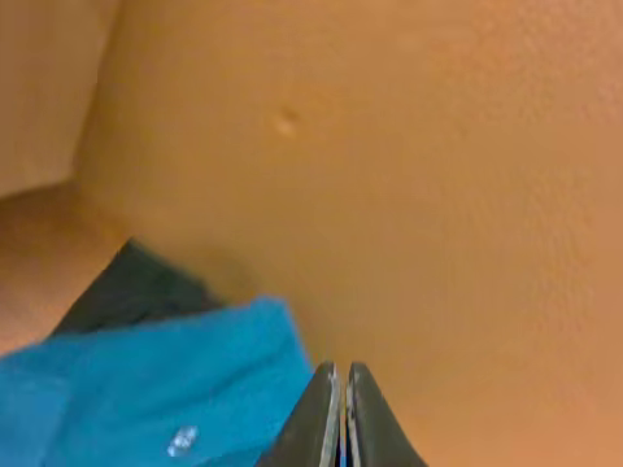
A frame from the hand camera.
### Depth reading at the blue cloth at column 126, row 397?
0.252 m, roughly.

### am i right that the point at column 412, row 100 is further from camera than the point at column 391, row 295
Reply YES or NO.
NO.

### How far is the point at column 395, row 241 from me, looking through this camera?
That's 0.303 m.

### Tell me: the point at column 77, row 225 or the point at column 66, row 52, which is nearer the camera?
Should be the point at column 66, row 52.

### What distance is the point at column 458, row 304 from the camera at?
The camera is 0.296 m from the point at column 458, row 304.

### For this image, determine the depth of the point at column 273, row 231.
The depth is 0.362 m.

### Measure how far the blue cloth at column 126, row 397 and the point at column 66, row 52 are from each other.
Close to 0.286 m.

